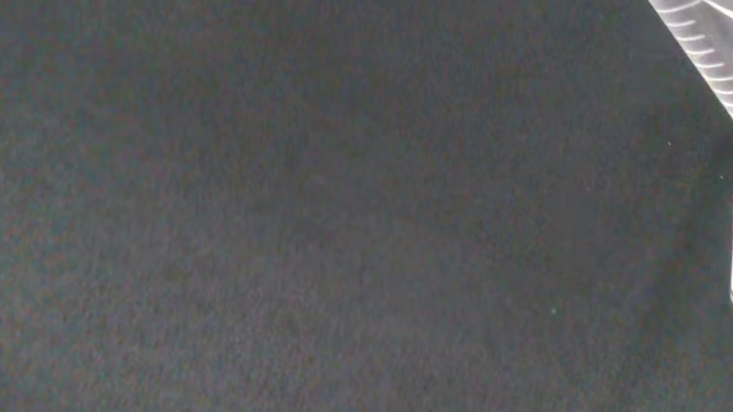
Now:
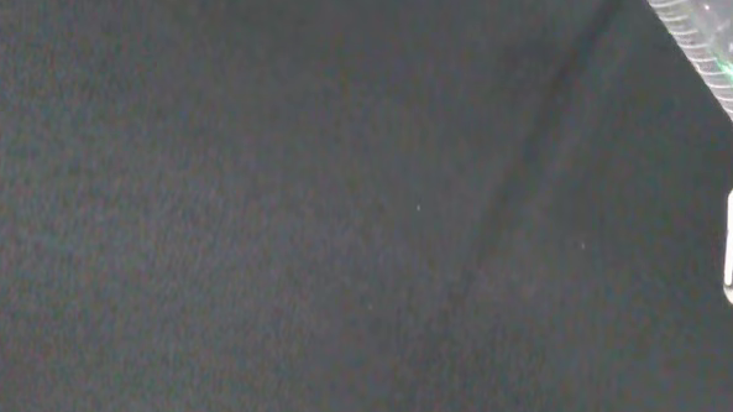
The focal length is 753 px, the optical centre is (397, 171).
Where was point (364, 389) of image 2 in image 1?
out of view
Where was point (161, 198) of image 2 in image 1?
[258, 303]
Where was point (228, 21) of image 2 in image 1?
[329, 105]
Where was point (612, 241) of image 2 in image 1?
out of view
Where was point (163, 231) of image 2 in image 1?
[260, 342]
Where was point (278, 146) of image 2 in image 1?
[386, 241]
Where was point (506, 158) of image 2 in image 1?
[659, 250]
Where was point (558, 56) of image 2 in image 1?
[714, 124]
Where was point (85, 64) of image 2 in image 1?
[183, 159]
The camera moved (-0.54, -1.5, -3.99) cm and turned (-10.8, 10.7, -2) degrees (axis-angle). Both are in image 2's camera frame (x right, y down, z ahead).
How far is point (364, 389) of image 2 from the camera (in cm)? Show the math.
Match in image 1: out of view, so can't triangulate
Estimated depth: about 30.6 cm
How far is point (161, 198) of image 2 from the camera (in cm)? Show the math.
Match in image 1: (258, 303)
Lens distortion: small
Corrected for the turn = (258, 303) rotated by (10.8, -10.7, 2) degrees = (106, 155)
Shift in x = 106 - 161 = -55 px
Pixels from centre = 106 - 397 = -291 px
Depth = (focal length * move right - pixels from centre * move ahead) / shift = (753 * (-0.54) - (-291) * (-3.99)) / (-55) = (-406.62 - 1161.09) / (-55) = -1567.71 / (-55) = 28.5 cm
